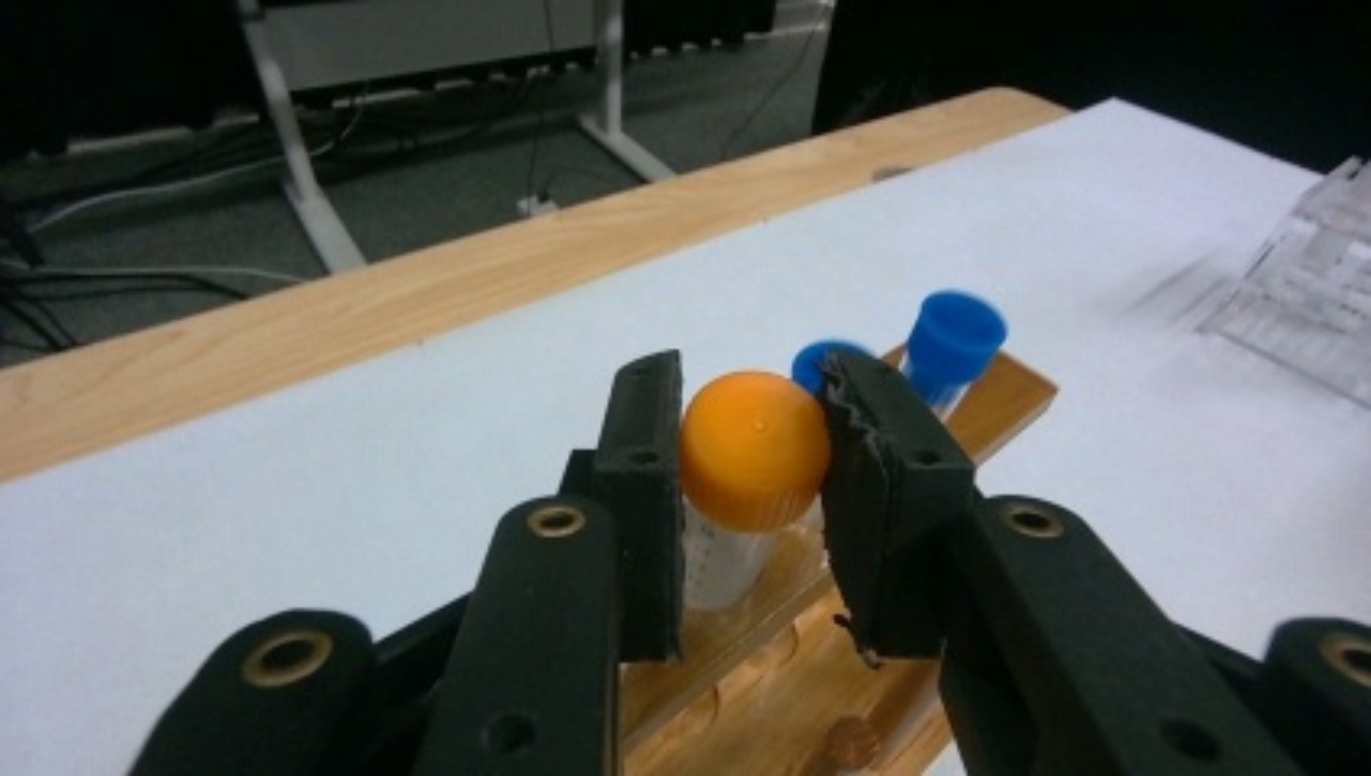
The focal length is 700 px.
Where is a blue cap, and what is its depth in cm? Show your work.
Location: (952, 334)
Opposite edges: (914, 327), (986, 363)
Apparent size = √((986 − 914)² + (363 − 327)²) = 80 px
Actual size ≈ 1.4 cm
Depth = focal length × actual size / apparent size = 700 × 1.4 / 80 = 12.2 cm
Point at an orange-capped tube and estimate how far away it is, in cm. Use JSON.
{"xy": [751, 454], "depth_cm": 8.4}
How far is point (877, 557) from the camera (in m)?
0.076
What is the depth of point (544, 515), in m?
0.071
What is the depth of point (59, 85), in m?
1.487
